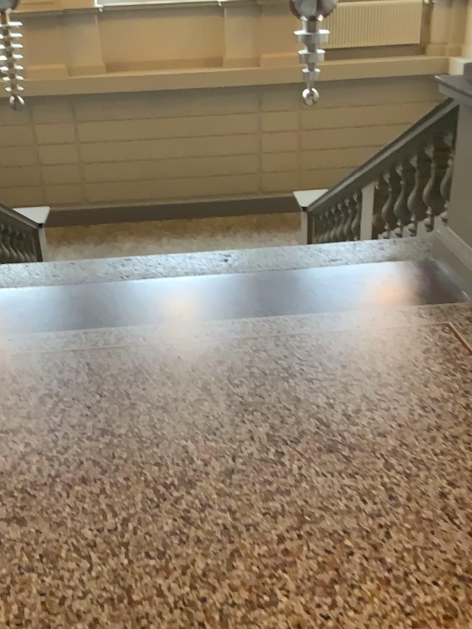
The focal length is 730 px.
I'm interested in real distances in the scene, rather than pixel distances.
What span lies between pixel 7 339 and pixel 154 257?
1.12m

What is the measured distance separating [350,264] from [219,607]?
2341mm

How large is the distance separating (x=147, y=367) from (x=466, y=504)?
4.38 ft

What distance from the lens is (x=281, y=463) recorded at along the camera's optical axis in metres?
2.35

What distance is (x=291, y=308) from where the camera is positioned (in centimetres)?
339

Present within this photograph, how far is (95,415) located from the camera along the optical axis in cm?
262

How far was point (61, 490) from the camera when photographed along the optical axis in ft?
7.38

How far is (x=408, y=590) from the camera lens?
1863mm

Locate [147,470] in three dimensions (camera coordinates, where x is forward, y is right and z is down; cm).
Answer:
(233, -28, 50)

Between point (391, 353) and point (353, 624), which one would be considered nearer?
point (353, 624)

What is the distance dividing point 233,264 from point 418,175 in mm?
1577

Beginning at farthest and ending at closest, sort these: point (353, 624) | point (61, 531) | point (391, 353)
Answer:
1. point (391, 353)
2. point (61, 531)
3. point (353, 624)

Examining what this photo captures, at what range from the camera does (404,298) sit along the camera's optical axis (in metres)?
3.45

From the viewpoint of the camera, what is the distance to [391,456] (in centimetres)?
237

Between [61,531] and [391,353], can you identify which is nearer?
[61,531]

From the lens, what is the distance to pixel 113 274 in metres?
3.83

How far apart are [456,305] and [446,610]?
182 cm

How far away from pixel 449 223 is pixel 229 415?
2.17 meters

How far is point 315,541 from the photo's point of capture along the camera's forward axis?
2023mm

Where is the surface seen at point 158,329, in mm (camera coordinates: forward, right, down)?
(3229, -347, 67)

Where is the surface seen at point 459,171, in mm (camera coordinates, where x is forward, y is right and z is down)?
(4025, 1231, -786)

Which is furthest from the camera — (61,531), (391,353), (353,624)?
(391,353)
